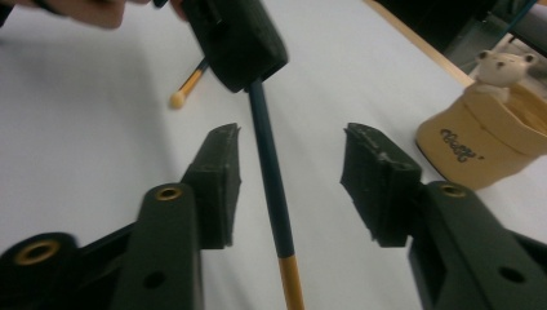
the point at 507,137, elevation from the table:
0.063 m
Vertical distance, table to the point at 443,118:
0.039 m
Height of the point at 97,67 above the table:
0.000 m
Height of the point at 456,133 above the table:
0.040 m
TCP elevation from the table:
0.078 m
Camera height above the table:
0.163 m
